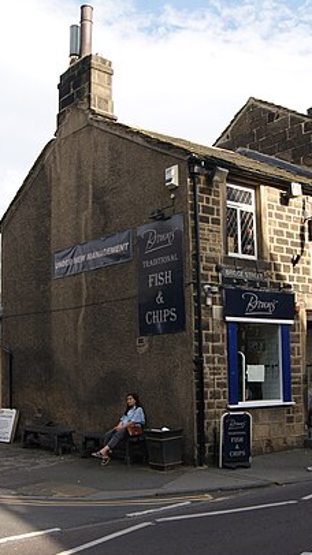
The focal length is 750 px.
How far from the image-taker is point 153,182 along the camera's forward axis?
15.0m

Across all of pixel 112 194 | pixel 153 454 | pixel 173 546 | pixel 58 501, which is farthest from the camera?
pixel 112 194

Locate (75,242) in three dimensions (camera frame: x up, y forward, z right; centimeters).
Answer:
(81, 1732, -184)

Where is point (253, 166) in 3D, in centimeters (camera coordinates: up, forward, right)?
(239, 1597, 210)

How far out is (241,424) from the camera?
13530 millimetres

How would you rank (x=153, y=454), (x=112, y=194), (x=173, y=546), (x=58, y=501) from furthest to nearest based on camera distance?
(x=112, y=194) > (x=153, y=454) > (x=58, y=501) > (x=173, y=546)

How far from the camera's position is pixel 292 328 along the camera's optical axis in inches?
615

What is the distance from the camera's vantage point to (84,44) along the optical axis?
19177mm

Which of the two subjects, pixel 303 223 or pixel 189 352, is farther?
pixel 303 223

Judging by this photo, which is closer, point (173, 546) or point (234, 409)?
point (173, 546)

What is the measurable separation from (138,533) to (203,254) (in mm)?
6531

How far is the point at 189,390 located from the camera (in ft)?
44.9

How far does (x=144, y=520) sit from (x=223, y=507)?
1.18m

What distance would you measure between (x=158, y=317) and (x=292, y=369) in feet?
10.3

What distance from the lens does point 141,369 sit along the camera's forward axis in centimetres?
1489

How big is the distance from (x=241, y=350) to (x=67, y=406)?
4.54 m

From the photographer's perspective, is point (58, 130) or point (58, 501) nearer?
point (58, 501)

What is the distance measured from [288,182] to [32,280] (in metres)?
6.99

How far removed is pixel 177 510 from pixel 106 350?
6262 mm

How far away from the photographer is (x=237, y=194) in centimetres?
1532

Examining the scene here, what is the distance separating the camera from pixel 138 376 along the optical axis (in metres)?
14.9

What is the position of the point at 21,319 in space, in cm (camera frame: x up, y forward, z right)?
(-105, 1919, -341)

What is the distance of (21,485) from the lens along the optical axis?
12452mm
